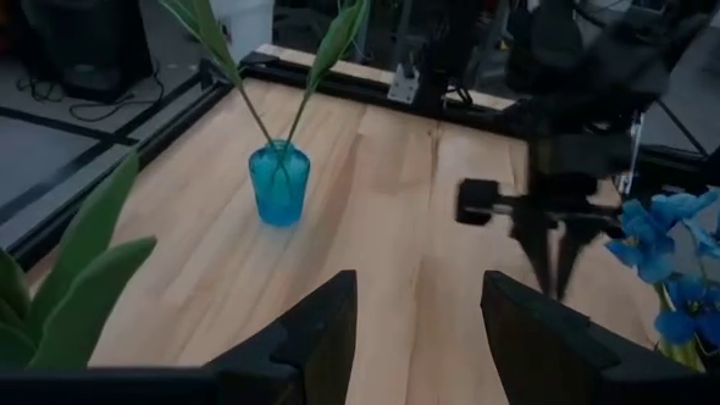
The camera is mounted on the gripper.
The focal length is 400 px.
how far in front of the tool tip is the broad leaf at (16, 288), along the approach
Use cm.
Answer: 1.5 cm
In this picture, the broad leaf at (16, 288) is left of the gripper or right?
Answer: Left
